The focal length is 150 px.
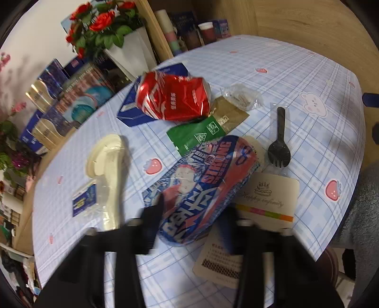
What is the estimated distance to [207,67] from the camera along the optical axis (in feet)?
1.039

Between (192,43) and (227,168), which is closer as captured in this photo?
(227,168)

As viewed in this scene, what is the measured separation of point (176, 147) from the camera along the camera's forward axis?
188 millimetres

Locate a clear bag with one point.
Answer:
[240, 96]

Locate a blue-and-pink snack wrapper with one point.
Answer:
(204, 187)

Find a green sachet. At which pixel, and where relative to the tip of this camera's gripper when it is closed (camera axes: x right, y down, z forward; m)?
[197,136], offset (0.011, -0.060, 0.047)

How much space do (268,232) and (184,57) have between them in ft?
1.711

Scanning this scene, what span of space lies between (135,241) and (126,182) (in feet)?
0.460

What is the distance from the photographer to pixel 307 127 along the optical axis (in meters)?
0.151

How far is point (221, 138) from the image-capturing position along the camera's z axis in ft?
0.499

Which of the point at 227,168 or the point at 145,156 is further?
the point at 145,156

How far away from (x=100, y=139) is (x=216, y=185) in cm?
28.8

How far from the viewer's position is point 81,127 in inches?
15.08

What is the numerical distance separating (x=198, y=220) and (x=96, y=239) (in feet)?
0.232

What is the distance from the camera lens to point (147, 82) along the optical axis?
15.8cm

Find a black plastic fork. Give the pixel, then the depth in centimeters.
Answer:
(280, 142), 15.1 centimeters

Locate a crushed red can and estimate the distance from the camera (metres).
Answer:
(173, 98), 0.191 metres

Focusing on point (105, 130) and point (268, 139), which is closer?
point (268, 139)

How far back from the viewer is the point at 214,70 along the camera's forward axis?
298 millimetres

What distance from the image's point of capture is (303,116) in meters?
0.161

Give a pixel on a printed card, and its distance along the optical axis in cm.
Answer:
[272, 197], 10.7 cm

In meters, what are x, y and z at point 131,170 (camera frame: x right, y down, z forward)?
(-0.083, 0.018, 0.204)

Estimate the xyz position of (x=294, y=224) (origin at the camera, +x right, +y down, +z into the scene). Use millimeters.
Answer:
(103, 65, 104)
